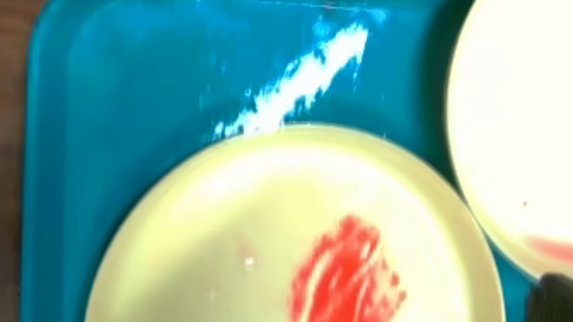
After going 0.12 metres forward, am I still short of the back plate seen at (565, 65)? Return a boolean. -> True
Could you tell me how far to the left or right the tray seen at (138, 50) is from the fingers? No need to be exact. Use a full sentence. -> Taken left-right from the claw, the tray seen at (138, 50) is located 0.05 metres to the left.
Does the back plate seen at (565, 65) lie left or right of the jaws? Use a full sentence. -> In this image, the back plate seen at (565, 65) sits on the gripper's right.
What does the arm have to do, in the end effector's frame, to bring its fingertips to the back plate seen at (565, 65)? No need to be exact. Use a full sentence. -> Measured from the fingertips in the gripper's own frame, the back plate seen at (565, 65) lies 0.15 metres to the right, 0.03 metres down and 0.18 metres forward.
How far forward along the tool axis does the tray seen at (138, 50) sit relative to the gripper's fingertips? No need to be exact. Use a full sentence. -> The along-axis distance from the fingertips to the tray seen at (138, 50) works out to 0.17 metres.
